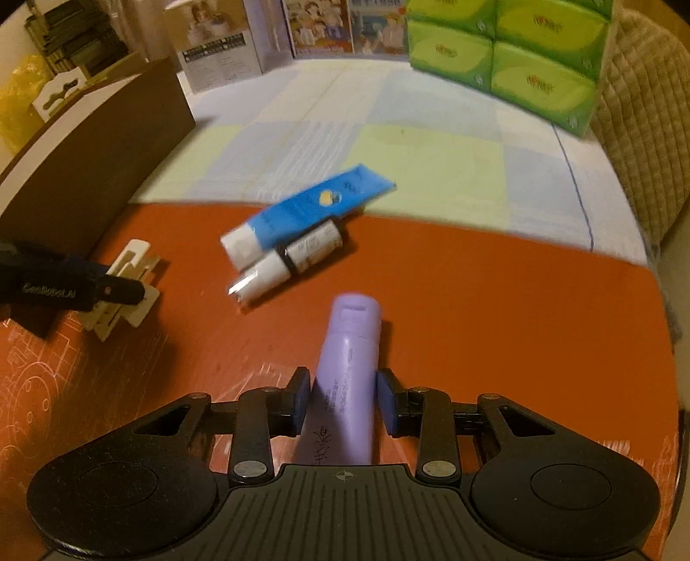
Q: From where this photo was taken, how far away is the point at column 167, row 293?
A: ~9.1 inches.
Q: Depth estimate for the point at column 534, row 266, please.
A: ~8.1 inches.
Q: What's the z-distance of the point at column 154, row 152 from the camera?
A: ~12.6 inches.
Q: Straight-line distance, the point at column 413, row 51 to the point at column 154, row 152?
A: ~15.0 inches.
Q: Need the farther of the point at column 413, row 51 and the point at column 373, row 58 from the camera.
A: The point at column 373, row 58.
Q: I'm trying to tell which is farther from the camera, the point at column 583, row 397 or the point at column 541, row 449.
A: The point at column 583, row 397.
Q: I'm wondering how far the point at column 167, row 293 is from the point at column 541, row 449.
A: ~10.2 inches.
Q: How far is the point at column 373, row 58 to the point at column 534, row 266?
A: ~17.4 inches.
